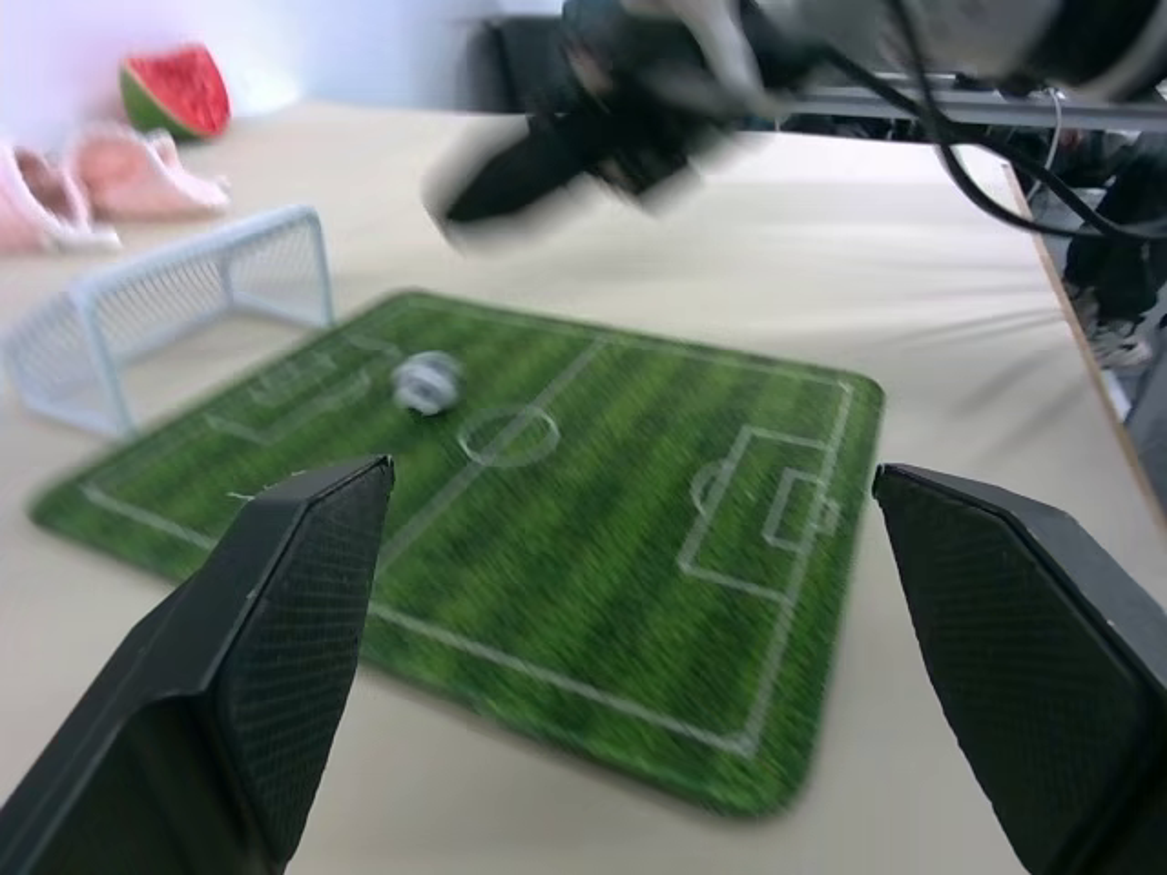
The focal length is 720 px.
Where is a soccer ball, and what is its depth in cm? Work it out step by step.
Position in the image: (427, 378)
Opposite edges: (394, 384), (458, 384)
Size in pixels = 458 - 394 = 64 px
True size ≈ 2.4 cm
Distance = focal length * true size / size in pixels = 720 * 2.4 / 64 = 27.0 cm
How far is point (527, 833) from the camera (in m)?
0.140
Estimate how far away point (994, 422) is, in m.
0.270
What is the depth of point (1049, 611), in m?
0.067
